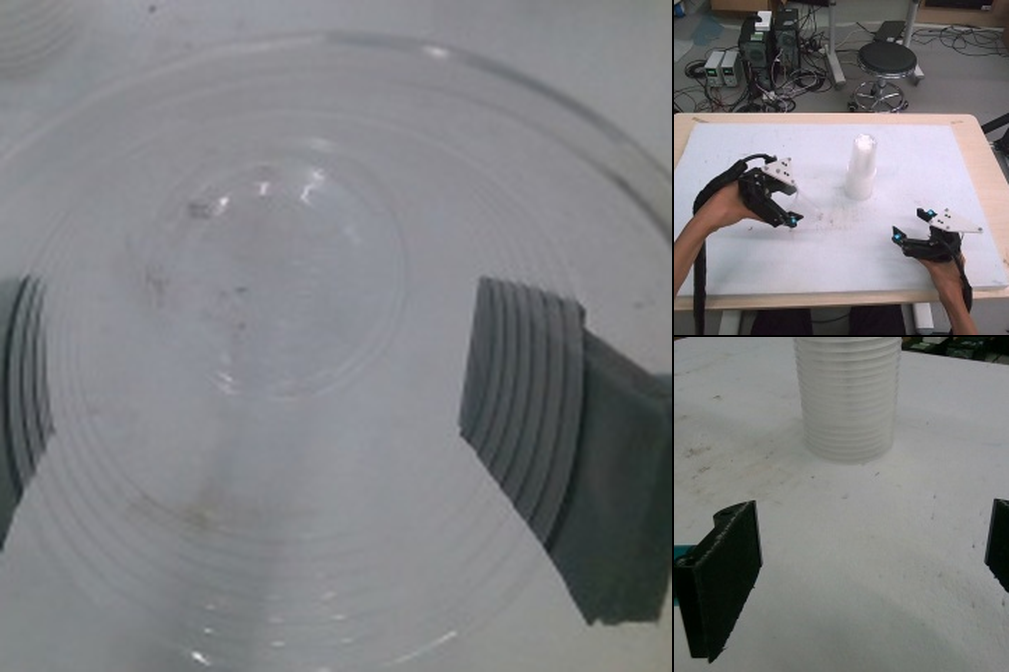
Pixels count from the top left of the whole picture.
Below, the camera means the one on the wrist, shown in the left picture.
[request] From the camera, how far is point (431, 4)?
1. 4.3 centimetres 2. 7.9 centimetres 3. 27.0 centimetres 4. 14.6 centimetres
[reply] 3
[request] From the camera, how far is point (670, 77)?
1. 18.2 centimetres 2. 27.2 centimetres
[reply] 2
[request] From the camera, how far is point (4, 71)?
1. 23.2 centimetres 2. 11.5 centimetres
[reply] 1
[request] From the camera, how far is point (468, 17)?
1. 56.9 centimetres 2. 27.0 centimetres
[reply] 2
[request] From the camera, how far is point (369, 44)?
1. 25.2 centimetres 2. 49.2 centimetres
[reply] 1
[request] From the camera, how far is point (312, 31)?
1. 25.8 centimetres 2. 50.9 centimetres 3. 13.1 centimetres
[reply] 1
